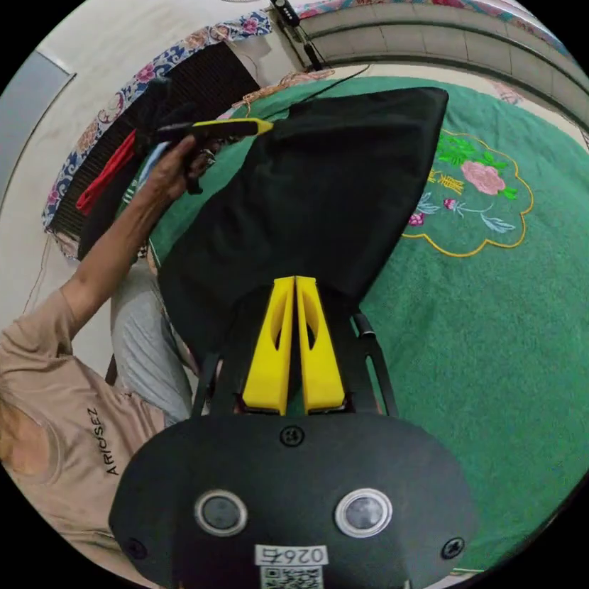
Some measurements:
- Pick the nearer of the spot at (190,334) and the spot at (413,402).
- Pretty sure it's the spot at (413,402).
- Is the spot at (452,358) at less than 0.1 meters from the camera? Reply YES or NO.
- NO
- Say the depth of the spot at (248,255). Answer in metres. No need to be exact.
- Close to 0.27 meters.
- Is the spot at (186,216) more than 0.3 meters from where the picture was taken? Reply YES or NO.
- YES
- how about the spot at (326,164), is it farther than 0.1 meters from the camera
Reply YES or NO.
- YES
